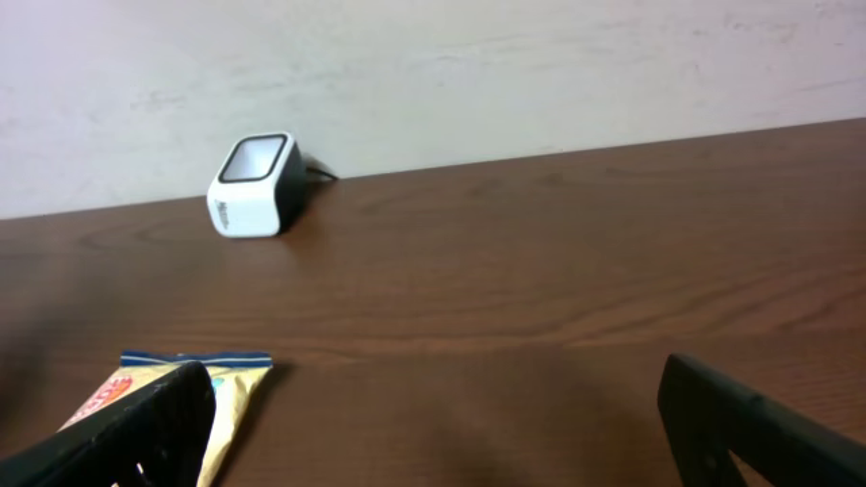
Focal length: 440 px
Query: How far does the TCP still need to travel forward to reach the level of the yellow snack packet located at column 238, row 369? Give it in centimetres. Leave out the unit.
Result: 16.5
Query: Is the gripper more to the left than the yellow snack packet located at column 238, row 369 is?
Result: no
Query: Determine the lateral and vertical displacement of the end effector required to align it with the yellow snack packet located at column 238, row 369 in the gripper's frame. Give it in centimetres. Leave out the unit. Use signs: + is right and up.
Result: -13.3, -13.5
